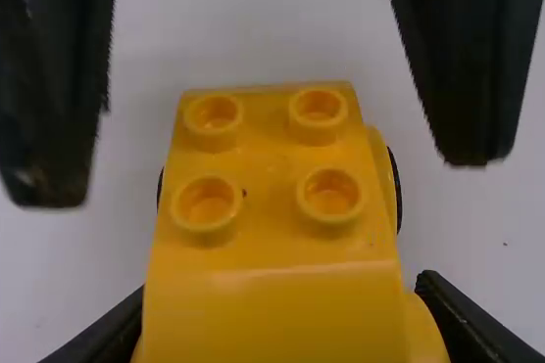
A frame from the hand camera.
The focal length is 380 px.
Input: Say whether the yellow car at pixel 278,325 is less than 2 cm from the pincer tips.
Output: nope
